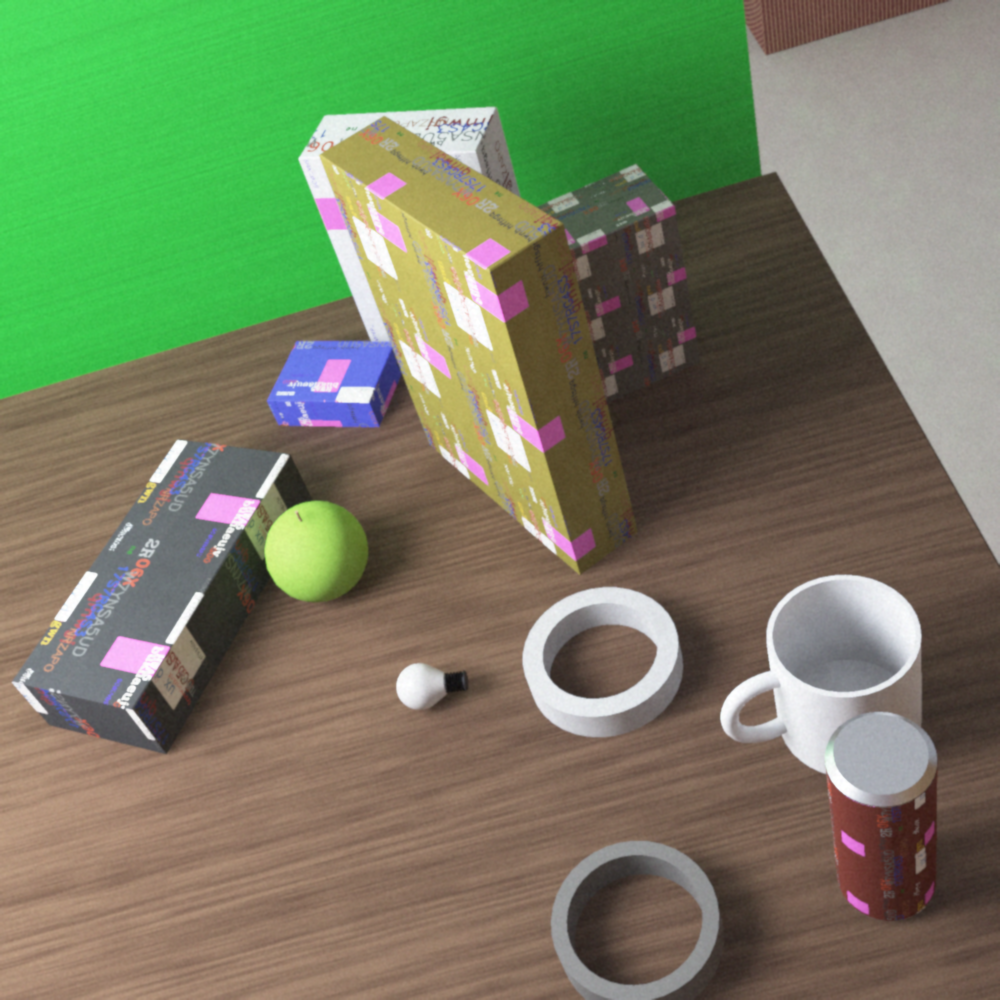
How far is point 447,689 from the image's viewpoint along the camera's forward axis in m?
0.892

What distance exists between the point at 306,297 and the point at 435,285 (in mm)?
534

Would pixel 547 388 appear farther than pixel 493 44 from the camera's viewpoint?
No

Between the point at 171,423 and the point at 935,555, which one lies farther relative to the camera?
the point at 171,423

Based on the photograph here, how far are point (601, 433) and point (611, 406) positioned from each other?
0.583ft

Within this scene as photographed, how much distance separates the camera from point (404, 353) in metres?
0.985

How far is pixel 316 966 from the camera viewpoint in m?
0.798

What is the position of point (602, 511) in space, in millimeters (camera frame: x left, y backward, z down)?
(-71, -928, 8)

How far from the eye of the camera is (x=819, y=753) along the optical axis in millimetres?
791

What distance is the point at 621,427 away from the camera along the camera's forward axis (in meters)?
1.040

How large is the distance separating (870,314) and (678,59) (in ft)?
3.713

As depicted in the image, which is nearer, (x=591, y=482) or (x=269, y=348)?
(x=591, y=482)

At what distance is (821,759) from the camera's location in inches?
31.31

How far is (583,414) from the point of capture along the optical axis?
86.4 cm

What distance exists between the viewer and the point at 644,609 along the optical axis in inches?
34.95

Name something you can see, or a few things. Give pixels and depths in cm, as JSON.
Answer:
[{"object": "box", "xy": [487, 335], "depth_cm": 81.8}]

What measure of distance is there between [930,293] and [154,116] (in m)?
1.485

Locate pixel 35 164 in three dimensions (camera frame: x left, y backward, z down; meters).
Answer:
(0.414, -1.201, -0.299)
